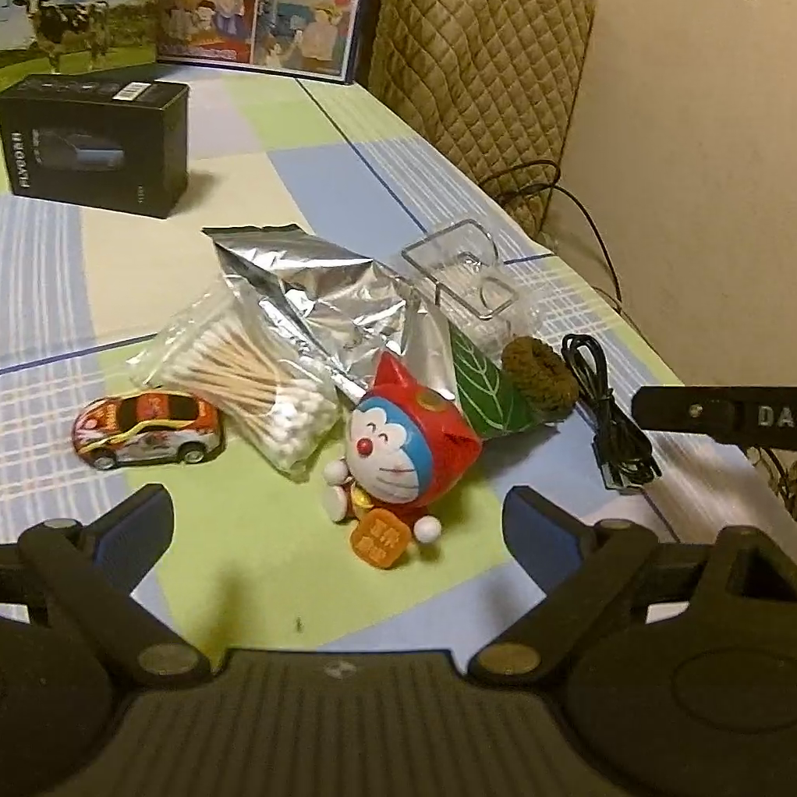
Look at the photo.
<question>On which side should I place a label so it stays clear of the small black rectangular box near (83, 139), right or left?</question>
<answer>right</answer>
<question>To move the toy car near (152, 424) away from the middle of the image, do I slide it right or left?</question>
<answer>left</answer>
